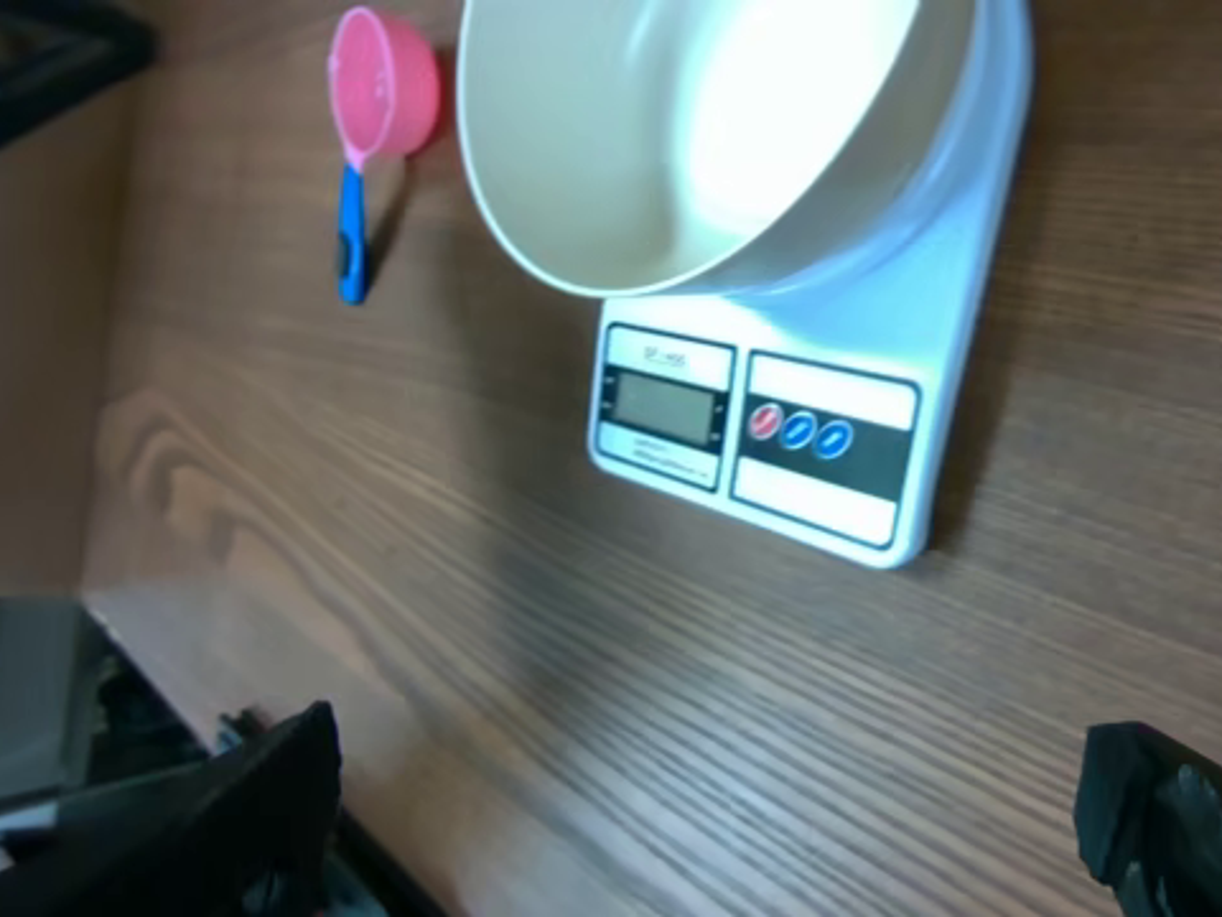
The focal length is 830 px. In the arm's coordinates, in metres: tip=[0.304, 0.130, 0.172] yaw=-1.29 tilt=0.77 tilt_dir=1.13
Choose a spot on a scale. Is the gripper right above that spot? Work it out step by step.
Scale: at (772, 403)
Spot straight below the gripper: (1087, 603)
Gap right in the image ≈ -0.099 m
Gap up in the image ≈ 0.064 m
Image right, in the arm's axes = (cos(yaw), sin(yaw)) = (cos(-1.29), sin(-1.29)) = (0.277, -0.961)
Image up, in the arm's axes = (-sin(yaw), cos(yaw)) = (0.961, 0.277)
Move = gap right · image right + gap up · image up = -0.099 · (0.277, -0.961) + 0.064 · (0.961, 0.277) = (0.034, 0.113) m
New position = tip + move = (0.304, 0.130) + (0.034, 0.113) = (0.338, 0.243) m
Length of the move = √(0.034² + 0.113²) = 0.118 m
Lined up (within 0.02 m)? 0.118 ≥ 0.02, so no
